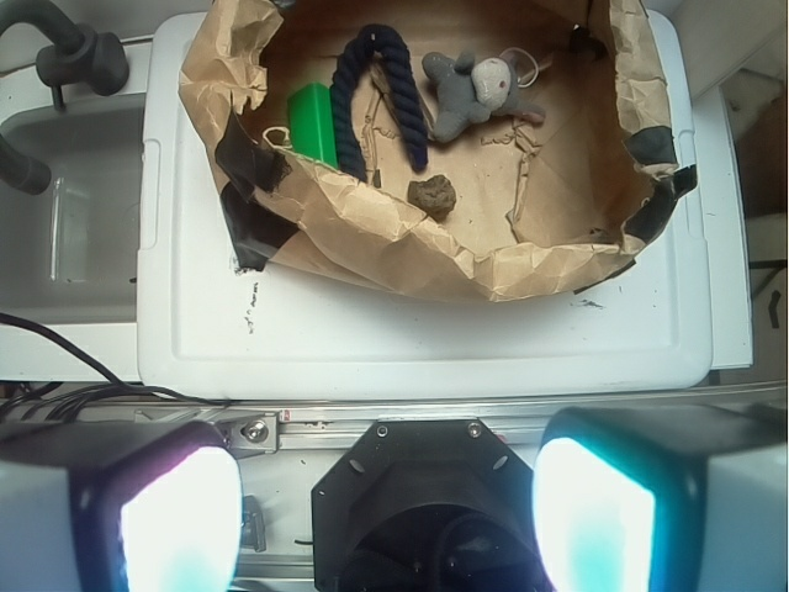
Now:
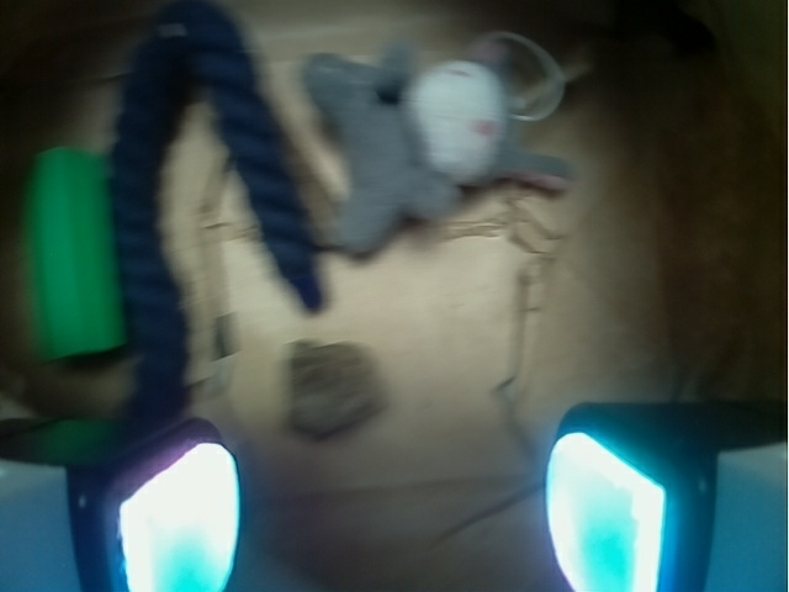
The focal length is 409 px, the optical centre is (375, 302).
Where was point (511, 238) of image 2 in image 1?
[514, 145]
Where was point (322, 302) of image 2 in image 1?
[425, 166]
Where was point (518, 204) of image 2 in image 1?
[518, 129]
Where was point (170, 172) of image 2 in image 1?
[353, 102]
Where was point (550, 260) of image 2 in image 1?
[533, 156]
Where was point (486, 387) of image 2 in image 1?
[499, 213]
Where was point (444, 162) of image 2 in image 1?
[488, 99]
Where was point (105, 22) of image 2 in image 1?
[320, 27]
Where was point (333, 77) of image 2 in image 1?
[439, 62]
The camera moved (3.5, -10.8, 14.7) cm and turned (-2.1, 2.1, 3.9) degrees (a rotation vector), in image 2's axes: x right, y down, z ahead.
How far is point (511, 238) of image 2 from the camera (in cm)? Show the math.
In image 1: (514, 145)
Lens distortion: small
Corrected for the turn = (514, 145) rotated by (2.1, -2.1, -3.9) degrees = (488, 121)
Shift in y = 121 - 238 = -117 px
Pixels from centre = 121 - 302 = -181 px
Depth = (focal length · move down - pixels from centre · move ahead) / shift = (409 · (-10.8) - (-181) · 14.7) / (-117) = (-4417.2 - (-2660.7)) / (-117) = -1756.5 / (-117) = 15.0 cm
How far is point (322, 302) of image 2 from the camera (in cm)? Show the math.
In image 1: (425, 166)
Lens distortion: small
Corrected for the turn = (425, 166) rotated by (2.1, -2.1, -3.9) degrees = (400, 147)
Shift in y = 147 - 302 = -155 px
Pixels from centre = 147 - 302 = -155 px
Depth = (focal length · move down - pixels from centre · move ahead) / shift = (409 · (-10.8) - (-155) · 14.7) / (-155) = (-4417.2 - (-2278.5)) / (-155) = -2138.7 / (-155) = 13.8 cm
